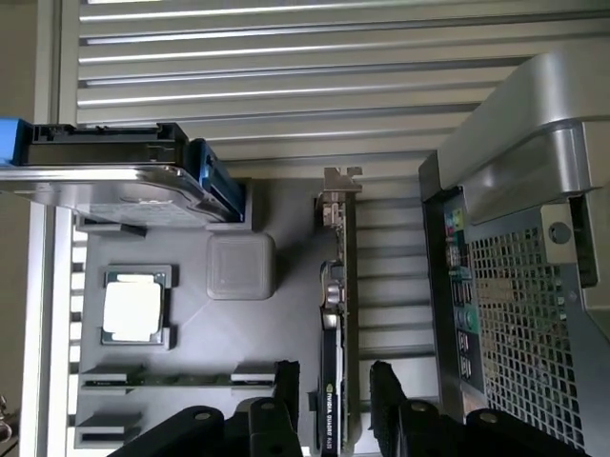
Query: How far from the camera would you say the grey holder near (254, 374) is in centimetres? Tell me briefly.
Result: It's 26.7 cm away.
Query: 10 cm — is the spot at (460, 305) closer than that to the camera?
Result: No
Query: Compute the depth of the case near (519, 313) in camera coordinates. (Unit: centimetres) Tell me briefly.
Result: 19.2 cm, roughly.
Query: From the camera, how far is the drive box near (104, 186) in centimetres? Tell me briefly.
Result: Roughly 17.0 cm.
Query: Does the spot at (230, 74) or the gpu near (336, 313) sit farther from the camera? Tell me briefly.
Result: The farther one is the spot at (230, 74).
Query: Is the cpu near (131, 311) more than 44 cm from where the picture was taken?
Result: No
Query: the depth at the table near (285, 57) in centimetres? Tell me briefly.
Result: That's 32.9 cm.
